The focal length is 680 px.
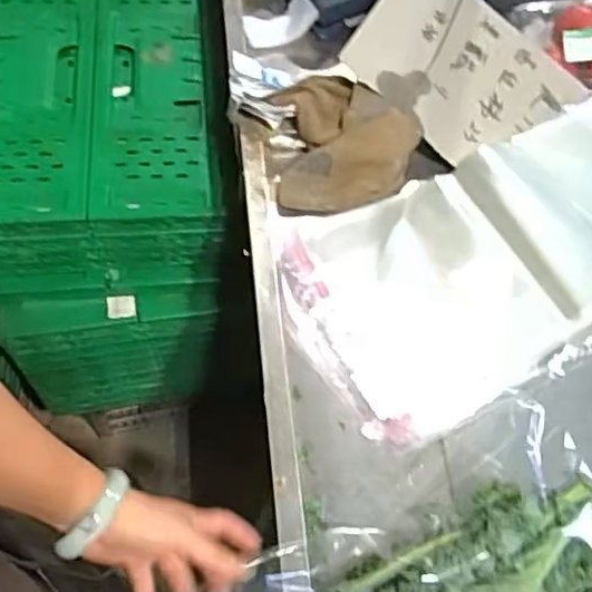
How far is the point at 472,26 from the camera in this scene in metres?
0.857

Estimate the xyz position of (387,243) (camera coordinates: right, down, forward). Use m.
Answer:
(0.102, -0.056, 0.753)

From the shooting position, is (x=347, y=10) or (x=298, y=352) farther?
(x=347, y=10)

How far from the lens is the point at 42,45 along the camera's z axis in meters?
1.078

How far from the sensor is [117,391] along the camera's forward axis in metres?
1.138

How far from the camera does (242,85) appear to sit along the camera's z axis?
0.842 metres

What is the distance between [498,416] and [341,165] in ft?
1.106

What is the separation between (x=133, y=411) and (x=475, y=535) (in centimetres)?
92.4

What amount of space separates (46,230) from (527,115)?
63.0cm

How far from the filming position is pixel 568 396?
2.296ft

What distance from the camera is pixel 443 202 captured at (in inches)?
32.01

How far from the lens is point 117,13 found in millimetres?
1123

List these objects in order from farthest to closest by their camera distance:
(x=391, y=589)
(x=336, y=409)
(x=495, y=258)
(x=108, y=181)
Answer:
(x=108, y=181)
(x=495, y=258)
(x=336, y=409)
(x=391, y=589)

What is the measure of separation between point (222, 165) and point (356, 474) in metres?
0.489

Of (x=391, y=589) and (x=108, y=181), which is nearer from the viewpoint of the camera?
(x=391, y=589)

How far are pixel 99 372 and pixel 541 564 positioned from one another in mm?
752

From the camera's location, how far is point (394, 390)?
680 mm

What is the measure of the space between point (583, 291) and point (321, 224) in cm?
30.6

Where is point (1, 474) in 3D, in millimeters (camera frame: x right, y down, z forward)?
(-195, 119, 451)

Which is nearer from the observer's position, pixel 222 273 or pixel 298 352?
pixel 298 352

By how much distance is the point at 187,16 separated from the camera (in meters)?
1.125

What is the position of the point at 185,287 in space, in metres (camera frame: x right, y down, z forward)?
(-0.159, -0.010, 0.997)

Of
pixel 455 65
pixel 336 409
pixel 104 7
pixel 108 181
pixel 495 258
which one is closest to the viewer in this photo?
pixel 336 409
